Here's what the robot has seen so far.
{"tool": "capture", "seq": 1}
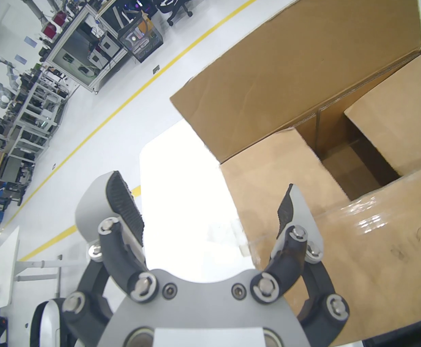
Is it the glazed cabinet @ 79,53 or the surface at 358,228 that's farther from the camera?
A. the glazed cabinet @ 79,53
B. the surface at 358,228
A
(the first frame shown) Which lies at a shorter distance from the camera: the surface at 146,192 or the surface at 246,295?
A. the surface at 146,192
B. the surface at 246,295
B
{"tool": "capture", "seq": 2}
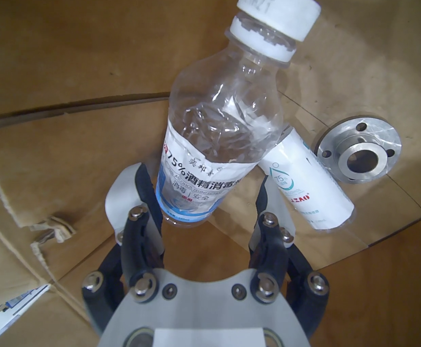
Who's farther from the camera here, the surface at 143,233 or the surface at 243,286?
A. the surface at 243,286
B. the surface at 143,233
B
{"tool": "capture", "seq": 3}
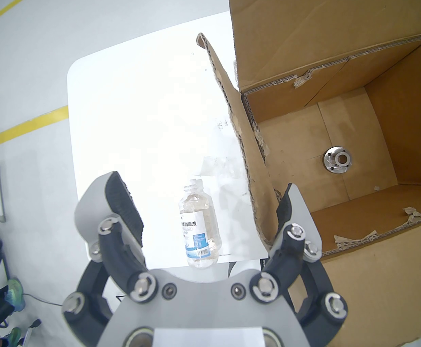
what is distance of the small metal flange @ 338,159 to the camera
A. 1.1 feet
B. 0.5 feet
A
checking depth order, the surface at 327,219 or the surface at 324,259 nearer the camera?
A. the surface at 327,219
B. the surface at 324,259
B
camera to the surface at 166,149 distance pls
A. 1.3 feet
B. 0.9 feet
A
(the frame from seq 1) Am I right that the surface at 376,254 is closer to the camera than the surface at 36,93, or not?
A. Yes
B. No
A
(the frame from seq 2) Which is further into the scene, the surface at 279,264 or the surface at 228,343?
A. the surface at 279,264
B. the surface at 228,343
A
